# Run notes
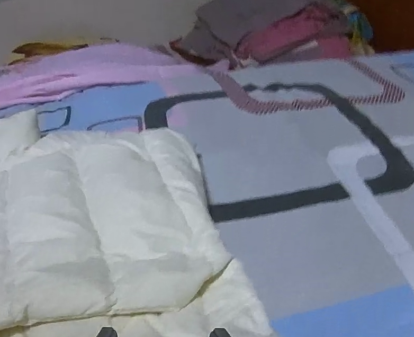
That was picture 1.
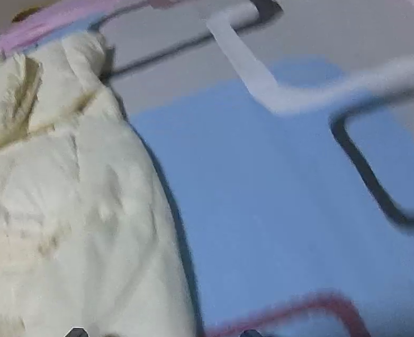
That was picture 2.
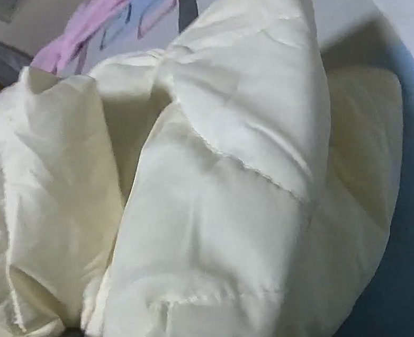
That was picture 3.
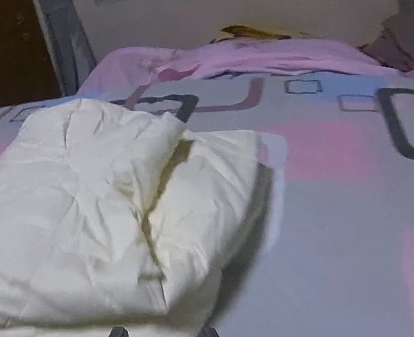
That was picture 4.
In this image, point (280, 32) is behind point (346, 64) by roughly 1.049 meters.
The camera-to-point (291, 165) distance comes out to 0.452 meters.
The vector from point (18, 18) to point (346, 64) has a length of 1.909 meters.
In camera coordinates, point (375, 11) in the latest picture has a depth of 1.915 meters.
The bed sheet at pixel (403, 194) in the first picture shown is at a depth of 0.317 meters.
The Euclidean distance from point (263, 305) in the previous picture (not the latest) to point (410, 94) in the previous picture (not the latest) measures 0.129 meters.
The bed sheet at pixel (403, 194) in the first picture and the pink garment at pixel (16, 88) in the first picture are 0.641 meters apart.
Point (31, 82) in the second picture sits 0.365 meters from the camera.
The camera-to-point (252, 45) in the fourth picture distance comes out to 0.998 meters.
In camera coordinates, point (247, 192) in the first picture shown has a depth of 0.330 meters.
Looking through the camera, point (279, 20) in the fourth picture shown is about 2.000 meters away.
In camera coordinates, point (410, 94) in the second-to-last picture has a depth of 0.159 meters.
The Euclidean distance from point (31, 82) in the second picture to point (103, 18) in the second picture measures 0.301 meters.
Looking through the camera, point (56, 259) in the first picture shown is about 0.236 meters away.
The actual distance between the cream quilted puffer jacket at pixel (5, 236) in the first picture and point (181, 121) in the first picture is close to 0.245 meters.
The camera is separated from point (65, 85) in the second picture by 0.372 meters.
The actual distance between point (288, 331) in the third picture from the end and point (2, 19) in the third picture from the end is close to 2.028 meters.
